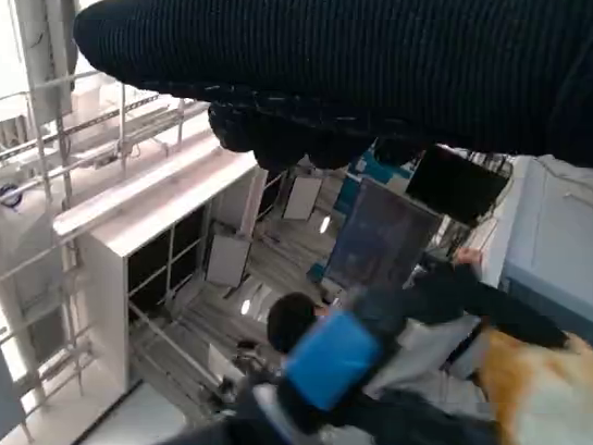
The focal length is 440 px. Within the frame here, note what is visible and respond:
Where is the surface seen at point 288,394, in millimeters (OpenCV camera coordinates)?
(-4, 82, 212)

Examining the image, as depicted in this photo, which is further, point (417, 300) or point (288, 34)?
point (417, 300)

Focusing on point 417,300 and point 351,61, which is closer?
point 351,61

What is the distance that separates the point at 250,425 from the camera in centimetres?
22.6

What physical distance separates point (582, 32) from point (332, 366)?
0.168 m

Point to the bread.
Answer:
(547, 396)

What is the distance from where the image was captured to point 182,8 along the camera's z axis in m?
0.074

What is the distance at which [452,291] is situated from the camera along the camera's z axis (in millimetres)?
200

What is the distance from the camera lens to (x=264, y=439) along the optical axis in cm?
22.2

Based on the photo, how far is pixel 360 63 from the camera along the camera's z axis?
70mm

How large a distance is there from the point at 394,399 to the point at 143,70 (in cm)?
18.5

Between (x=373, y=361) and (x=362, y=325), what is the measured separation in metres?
0.016

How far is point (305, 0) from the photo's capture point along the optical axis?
0.069 metres

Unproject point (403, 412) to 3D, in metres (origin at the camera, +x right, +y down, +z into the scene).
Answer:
(0.050, 0.089, 0.209)

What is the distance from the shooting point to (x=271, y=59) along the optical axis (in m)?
0.072

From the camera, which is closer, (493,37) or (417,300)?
(493,37)

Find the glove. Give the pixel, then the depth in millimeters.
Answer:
(390, 48), 68 millimeters

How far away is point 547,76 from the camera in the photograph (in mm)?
63
